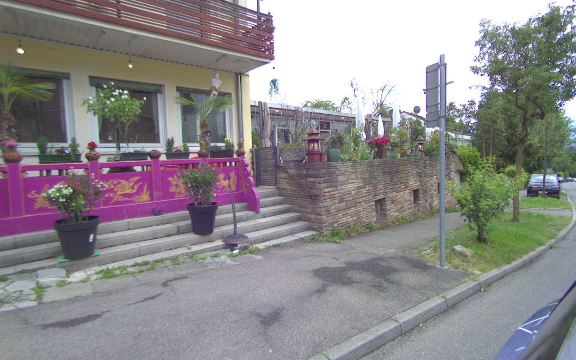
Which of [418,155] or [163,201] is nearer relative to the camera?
[163,201]

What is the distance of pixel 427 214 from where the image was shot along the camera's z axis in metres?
11.9

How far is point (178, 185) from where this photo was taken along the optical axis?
20.1 feet

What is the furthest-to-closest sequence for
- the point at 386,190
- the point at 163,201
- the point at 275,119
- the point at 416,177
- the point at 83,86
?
the point at 275,119 → the point at 416,177 → the point at 386,190 → the point at 83,86 → the point at 163,201

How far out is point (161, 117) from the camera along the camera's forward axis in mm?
7598

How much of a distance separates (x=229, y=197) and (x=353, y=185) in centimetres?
311

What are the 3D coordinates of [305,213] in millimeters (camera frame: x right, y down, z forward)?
(396, 762, 7230)

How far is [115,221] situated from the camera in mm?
5292

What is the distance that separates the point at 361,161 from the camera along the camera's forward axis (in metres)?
8.22

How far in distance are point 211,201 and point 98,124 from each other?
3.33m

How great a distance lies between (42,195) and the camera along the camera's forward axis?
4196mm

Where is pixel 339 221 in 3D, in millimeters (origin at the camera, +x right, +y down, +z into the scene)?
(1212, 945, 7275)

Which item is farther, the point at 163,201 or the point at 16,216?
the point at 163,201

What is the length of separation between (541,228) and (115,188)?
985 cm

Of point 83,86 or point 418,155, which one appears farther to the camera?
point 418,155

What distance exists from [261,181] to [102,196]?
170 inches

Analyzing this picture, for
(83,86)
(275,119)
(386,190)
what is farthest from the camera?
(275,119)

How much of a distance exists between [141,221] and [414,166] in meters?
9.14

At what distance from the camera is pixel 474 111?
9.96 metres

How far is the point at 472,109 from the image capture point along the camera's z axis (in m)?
9.83

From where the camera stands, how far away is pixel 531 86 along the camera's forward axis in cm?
730

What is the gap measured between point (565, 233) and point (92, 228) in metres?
10.6

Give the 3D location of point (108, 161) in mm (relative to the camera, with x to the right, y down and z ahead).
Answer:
(-3361, -337, 5685)
